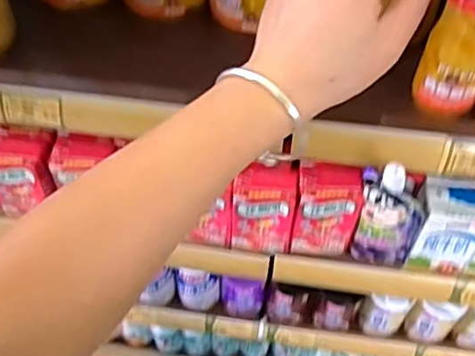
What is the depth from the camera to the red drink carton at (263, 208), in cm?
62.6
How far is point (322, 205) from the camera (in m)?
0.60
